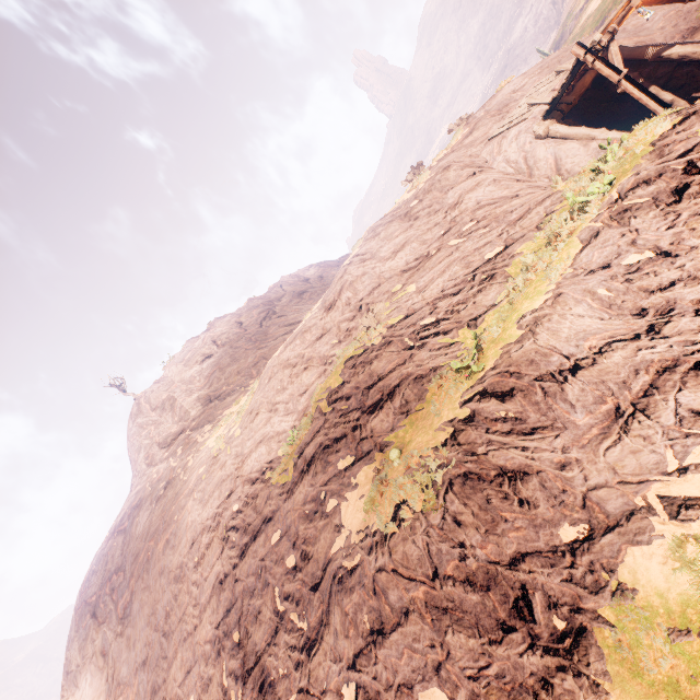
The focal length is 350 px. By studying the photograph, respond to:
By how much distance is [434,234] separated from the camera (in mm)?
12805

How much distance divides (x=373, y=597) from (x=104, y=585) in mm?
24238

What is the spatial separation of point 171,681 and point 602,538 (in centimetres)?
1457

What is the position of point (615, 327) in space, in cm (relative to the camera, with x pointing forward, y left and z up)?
(521, -395, 33)

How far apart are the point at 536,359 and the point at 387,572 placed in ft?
12.9

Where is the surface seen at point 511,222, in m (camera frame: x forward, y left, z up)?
(9.89, -4.56, 3.60)

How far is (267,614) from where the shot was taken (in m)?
8.16

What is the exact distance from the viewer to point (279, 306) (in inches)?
1529

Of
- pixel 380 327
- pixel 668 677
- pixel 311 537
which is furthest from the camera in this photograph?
pixel 380 327

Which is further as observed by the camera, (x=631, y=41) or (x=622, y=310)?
(x=631, y=41)

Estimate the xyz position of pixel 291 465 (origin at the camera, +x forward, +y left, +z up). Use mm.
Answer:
(10266, 1716, -3384)

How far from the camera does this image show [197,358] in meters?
34.2

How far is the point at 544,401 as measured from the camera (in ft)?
17.2

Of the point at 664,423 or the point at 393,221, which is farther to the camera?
the point at 393,221

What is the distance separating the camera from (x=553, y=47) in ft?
208

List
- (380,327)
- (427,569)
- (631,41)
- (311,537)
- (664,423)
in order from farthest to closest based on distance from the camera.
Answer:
(631,41)
(380,327)
(311,537)
(427,569)
(664,423)

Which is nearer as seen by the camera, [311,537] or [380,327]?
[311,537]

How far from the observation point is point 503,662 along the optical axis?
4.05 metres

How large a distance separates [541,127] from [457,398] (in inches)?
442

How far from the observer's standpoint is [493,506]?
4879 millimetres

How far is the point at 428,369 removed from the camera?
26.8 ft

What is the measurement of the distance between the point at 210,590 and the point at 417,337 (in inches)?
409

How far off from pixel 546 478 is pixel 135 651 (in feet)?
66.7
